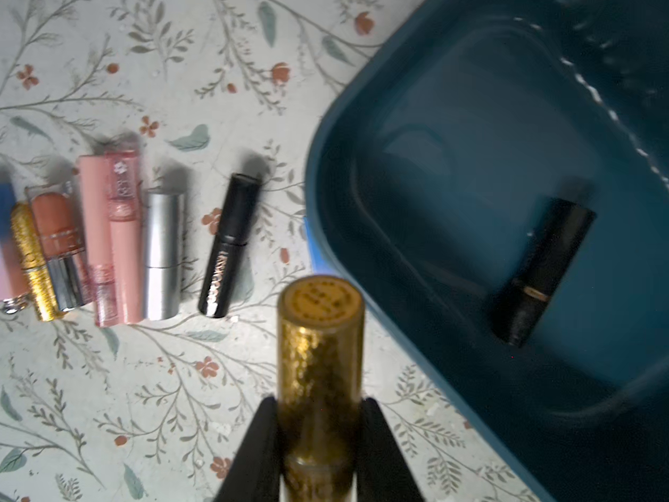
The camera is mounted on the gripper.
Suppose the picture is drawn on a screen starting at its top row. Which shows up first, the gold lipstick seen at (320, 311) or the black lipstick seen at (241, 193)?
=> The black lipstick
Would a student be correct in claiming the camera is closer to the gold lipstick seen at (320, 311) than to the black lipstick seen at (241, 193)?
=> Yes
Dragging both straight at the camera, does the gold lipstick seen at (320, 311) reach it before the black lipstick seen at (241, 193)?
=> Yes
